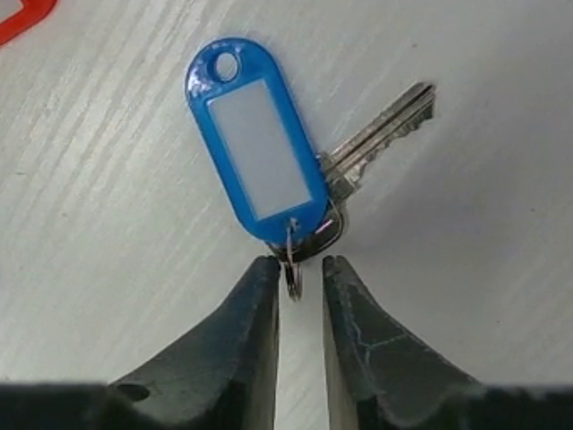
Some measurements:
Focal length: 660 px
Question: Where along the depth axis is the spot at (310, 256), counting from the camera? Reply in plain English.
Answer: Estimated at 15.6 centimetres.

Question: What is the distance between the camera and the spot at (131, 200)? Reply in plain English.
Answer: Roughly 15.9 centimetres from the viewpoint.

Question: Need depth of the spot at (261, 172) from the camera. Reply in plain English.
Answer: It's roughly 15.1 centimetres from the lens.

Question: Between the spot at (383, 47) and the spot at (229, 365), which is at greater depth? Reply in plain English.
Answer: That would be the spot at (383, 47).

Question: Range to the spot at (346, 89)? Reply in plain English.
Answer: The depth is 14.5 centimetres.

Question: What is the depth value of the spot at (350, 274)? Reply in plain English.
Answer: Around 12.9 centimetres.

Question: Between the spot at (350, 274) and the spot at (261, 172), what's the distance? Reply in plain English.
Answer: Just about 3.6 centimetres.

